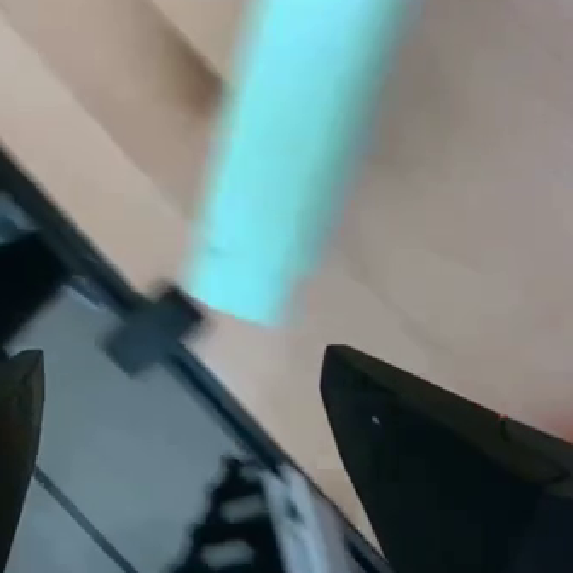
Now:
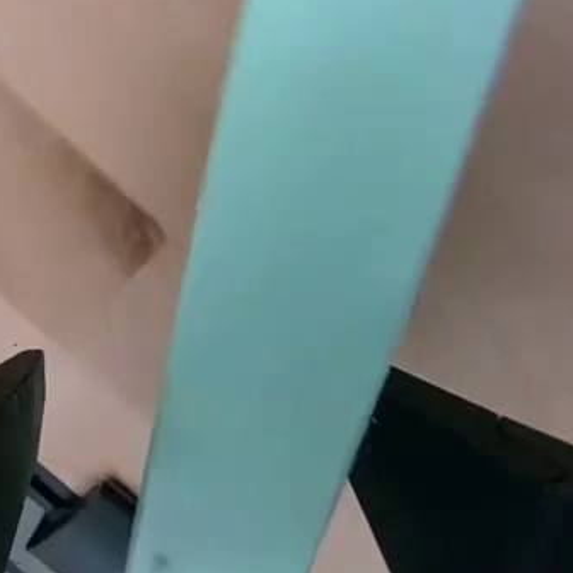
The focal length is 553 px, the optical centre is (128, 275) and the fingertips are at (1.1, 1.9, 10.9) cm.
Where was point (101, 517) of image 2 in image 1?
[164, 320]
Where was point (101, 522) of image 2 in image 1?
[164, 325]
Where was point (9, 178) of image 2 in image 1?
[128, 54]
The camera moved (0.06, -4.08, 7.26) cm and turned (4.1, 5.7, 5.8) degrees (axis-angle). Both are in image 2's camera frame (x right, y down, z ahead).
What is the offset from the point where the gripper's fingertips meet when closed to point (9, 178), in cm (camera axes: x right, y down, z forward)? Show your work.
Same point in image 1: (128, 54)
Lens distortion: small
Without the rotation = (128, 54) rotated by (-4.1, -5.7, -5.8) degrees = (54, 101)
Disparity in y = 101 - 178 = -77 px
Pixels from centre = 101 - 275 = -174 px
Depth = (focal length · move down - pixels from centre · move ahead) / disparity = (553 · (-4.08) - (-174) · 7.26) / (-77) = (-2256.24 - (-1263.24)) / (-77) = -993 / (-77) = 12.9 cm
Right of the camera = (x - centre x) · depth / focal length = (9 - 128) · 12.9 / 553 = -2.8 cm
Down from the camera = (y - centre y) · depth / focal length = (178 - 275) · 12.9 / 553 = -2.3 cm
Offset = (right, down, depth) - fingertips = (-2.8, -2.3, 12.9) - (1.1, 1.9, 10.9) = (-3.9, -4.2, 2.0) cm
Would the fingertips close on that exact spot? no
